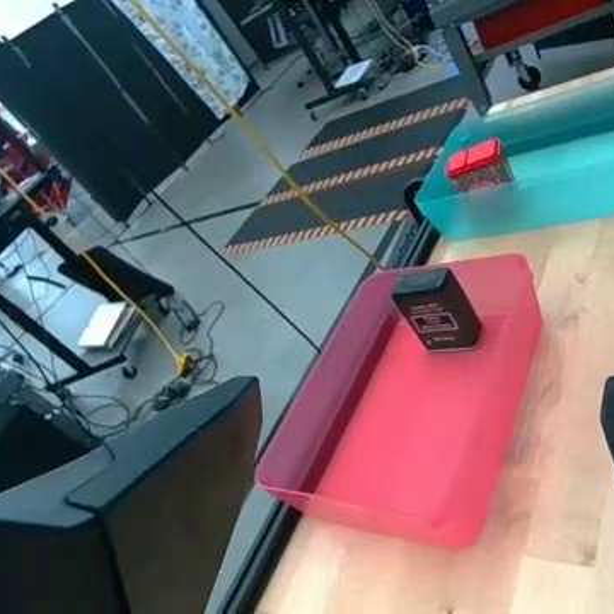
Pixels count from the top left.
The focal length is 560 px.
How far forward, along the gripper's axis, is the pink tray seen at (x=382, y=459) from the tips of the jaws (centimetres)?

Around 31.9 cm forward.

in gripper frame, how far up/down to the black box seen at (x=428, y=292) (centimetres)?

The up/down offset of the black box seen at (x=428, y=292) from the tool axis, in the gripper's frame, is 9.8 cm down.

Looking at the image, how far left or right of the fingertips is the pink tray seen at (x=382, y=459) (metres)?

Should be 0.010 m to the left.

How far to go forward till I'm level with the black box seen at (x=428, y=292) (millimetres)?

The black box seen at (x=428, y=292) is 378 mm ahead.

